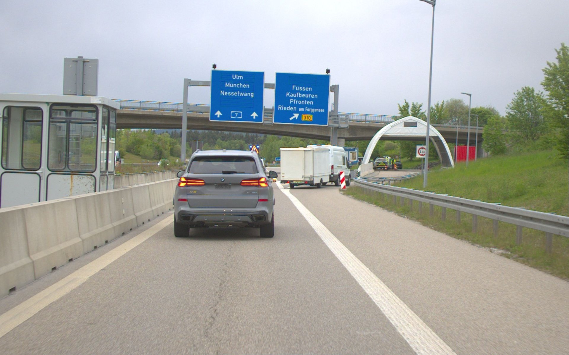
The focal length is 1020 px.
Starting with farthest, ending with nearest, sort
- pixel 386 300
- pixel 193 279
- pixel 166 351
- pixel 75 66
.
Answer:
pixel 75 66 → pixel 193 279 → pixel 386 300 → pixel 166 351

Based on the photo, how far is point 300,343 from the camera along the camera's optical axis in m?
8.50

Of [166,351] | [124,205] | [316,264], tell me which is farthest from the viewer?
[124,205]

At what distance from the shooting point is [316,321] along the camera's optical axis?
9.75 metres

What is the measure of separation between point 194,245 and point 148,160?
44.8 metres

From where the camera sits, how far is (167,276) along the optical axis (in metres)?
13.3

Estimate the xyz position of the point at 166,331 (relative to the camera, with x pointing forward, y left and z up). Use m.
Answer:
(9.01, 1.03, -1.39)

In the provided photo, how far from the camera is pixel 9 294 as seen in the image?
11.0 metres

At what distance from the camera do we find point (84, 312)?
10054 mm

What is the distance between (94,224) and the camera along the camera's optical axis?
1688 centimetres

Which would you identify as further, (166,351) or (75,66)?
(75,66)

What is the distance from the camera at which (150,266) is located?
48.1 feet

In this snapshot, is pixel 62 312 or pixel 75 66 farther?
pixel 75 66

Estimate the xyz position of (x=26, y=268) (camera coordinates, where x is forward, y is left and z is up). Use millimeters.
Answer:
(11863, 2995, -1099)

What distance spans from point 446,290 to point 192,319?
3.71m

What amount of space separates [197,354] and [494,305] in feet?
13.7

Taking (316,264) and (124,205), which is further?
(124,205)

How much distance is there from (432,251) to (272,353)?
9.77 m

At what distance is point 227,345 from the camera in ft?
27.5

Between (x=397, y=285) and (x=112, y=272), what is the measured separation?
3.89 meters

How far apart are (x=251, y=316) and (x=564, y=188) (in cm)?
2613

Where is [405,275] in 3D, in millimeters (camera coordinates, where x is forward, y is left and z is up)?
(13740, -1669, -1369)

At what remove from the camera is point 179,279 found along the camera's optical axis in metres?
13.0
